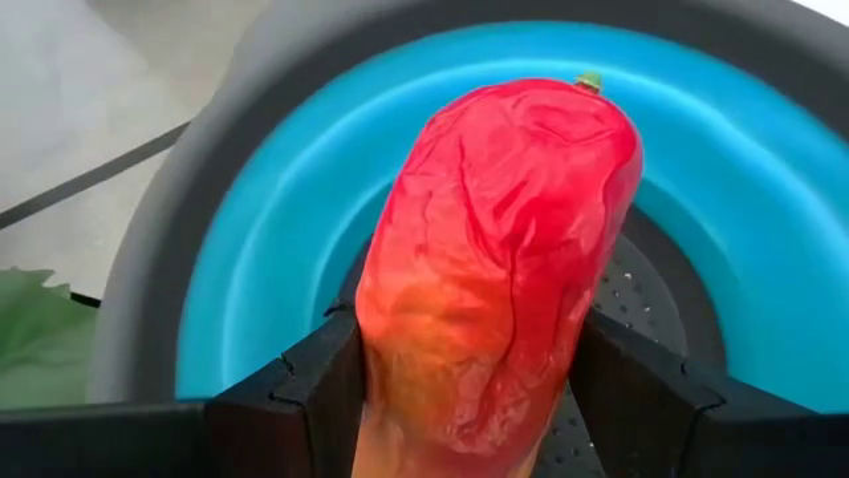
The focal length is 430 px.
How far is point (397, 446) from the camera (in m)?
0.091
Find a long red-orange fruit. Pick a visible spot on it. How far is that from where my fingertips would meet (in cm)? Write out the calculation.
Where the fingertips would meet: pixel (467, 318), depth ≈ 11.0 cm
Long red-orange fruit: pixel (491, 252), depth ≈ 8.0 cm
Ahead = object depth - fingertip depth = 8.0 - 11.0 = -3.0 cm
Right of the fingertips ≈ 0.2 cm
Down from the fingertips ≈ -1.7 cm
Distance = sqrt(ahead^2 + right^2 + down^2) = sqrt((-3.0)^2 + 0.2^2 + (-1.7)^2) = 3.5 cm
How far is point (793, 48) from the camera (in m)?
0.106
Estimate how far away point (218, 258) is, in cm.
11.5
